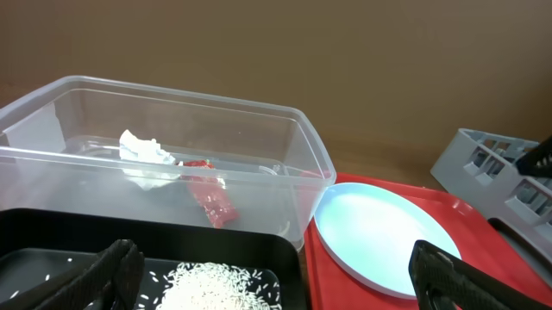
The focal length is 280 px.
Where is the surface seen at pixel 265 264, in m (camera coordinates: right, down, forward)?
(-0.012, 0.111, 0.283)

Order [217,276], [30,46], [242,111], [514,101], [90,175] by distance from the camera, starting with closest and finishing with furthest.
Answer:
1. [90,175]
2. [217,276]
3. [242,111]
4. [30,46]
5. [514,101]

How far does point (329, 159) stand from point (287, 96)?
1.057 ft

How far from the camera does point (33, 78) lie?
536mm

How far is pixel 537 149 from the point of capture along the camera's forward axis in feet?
0.820

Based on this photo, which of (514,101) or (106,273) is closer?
(106,273)

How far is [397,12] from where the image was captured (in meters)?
0.525

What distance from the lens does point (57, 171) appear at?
0.224m

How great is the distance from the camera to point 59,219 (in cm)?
23.9

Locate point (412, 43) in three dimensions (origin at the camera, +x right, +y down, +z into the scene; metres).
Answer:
(0.271, -0.225, 0.556)

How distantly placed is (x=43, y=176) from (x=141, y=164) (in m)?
0.080

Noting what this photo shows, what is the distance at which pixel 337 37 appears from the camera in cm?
54.1

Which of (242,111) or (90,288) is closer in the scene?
(90,288)

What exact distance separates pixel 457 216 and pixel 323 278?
28.7cm

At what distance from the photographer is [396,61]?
22.56 inches

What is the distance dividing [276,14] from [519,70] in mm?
542

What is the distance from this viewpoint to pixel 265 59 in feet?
1.810

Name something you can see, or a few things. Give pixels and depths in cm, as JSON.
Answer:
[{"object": "black tray", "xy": [52, 228], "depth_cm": 24.3}]
